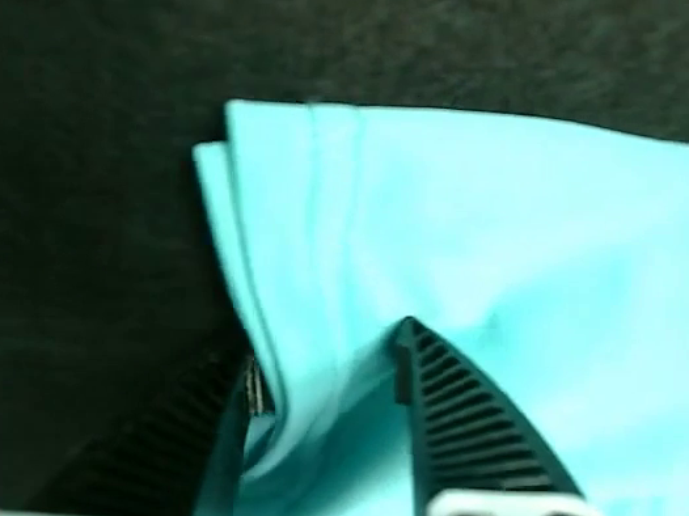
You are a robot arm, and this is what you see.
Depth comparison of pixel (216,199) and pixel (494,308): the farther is pixel (494,308).
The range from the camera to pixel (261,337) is 12 cm.
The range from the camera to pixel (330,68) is 11 cm.
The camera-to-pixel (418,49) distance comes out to 11 cm.
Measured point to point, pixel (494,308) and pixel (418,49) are 6 cm apart.
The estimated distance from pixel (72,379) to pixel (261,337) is 5 cm.
